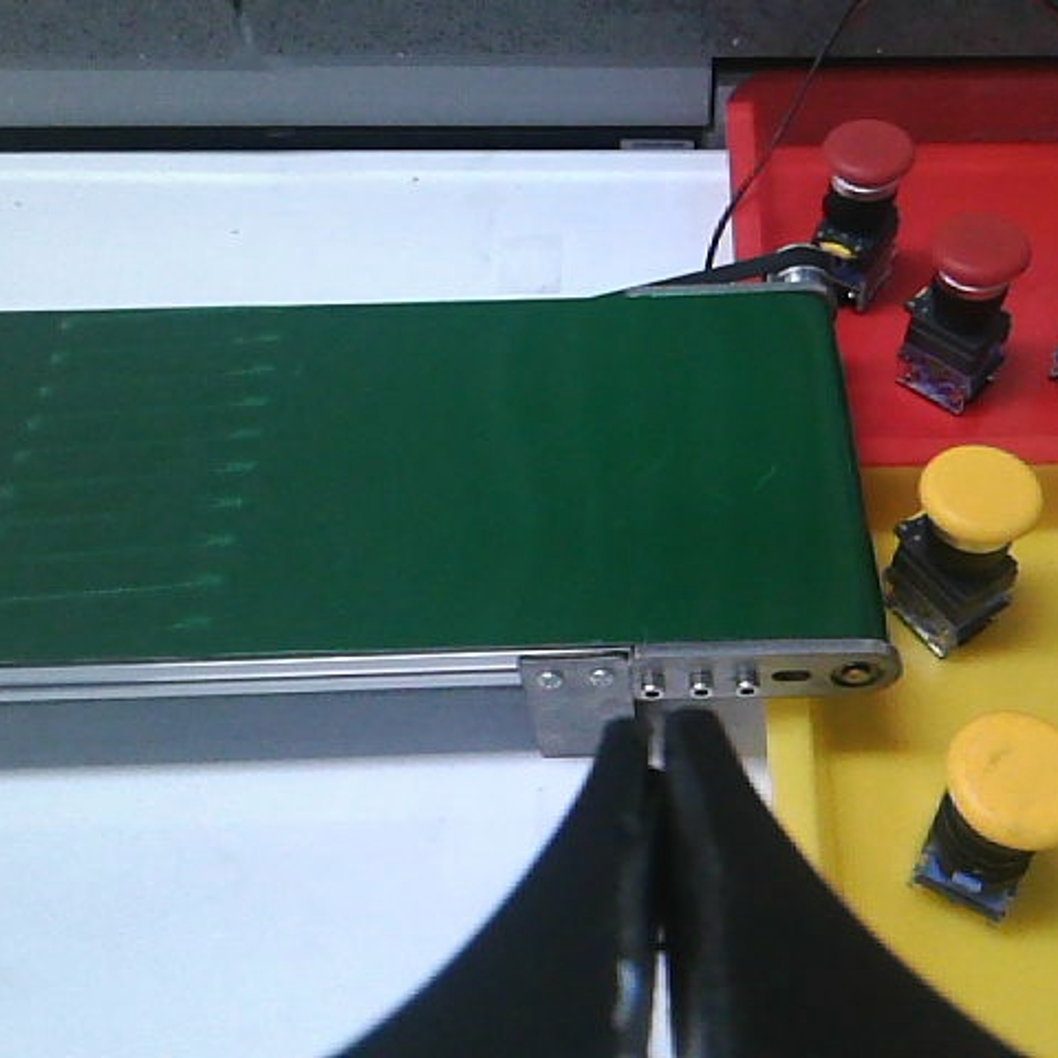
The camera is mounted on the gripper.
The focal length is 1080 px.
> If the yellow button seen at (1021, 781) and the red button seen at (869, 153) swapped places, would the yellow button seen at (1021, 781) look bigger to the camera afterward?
no
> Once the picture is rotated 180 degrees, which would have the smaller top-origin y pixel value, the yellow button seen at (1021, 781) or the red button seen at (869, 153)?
the yellow button
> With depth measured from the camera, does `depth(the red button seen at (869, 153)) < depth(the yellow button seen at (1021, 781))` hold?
no
